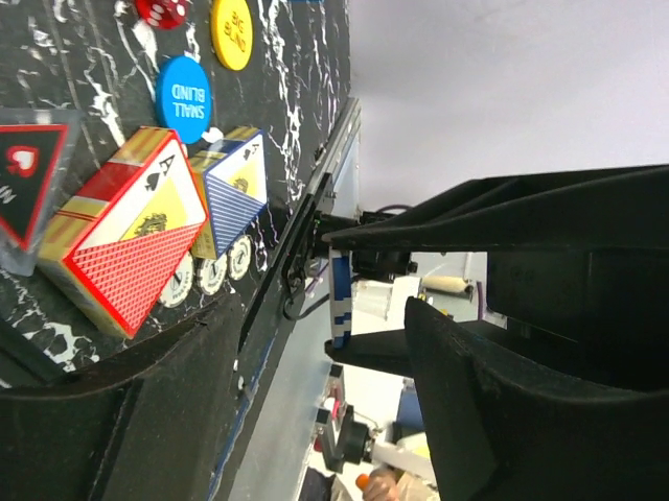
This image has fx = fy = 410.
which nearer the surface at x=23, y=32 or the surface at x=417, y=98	the surface at x=23, y=32
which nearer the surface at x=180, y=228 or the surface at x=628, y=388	the surface at x=628, y=388
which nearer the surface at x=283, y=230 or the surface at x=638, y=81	the surface at x=283, y=230
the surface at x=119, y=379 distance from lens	2.8 inches
